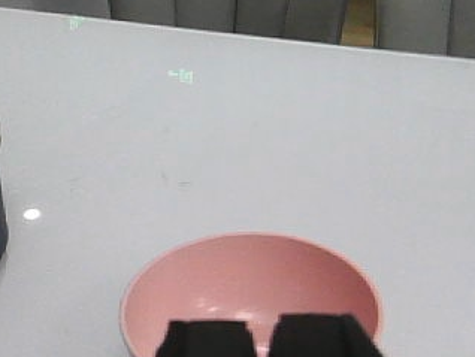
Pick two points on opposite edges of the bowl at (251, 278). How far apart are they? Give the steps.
Physical size ≈ 13.5 cm
Edges: (121, 304), (376, 297)
Size in the image = sqrt((376 - 121)^2 + (304 - 297)^2) = 255 px
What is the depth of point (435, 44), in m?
1.264
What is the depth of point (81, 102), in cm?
76.7
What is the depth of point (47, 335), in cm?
44.7
